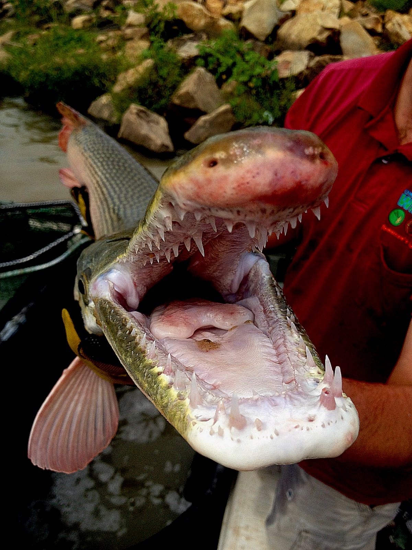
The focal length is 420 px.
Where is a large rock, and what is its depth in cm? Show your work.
Location: (307, 30)
Edge pixels: (277, 39), (338, 21)
Apparent span = √((338 − 277)² + (39 − 21)²) = 64 px
Actual span ≈ 42.0 cm
Distance from the camera = focal length × actual span ÷ apparent span = 420 × 42.0 ÷ 64 = 275.6 cm
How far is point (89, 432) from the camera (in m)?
0.655
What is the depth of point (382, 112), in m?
0.566
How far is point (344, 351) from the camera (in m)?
0.622
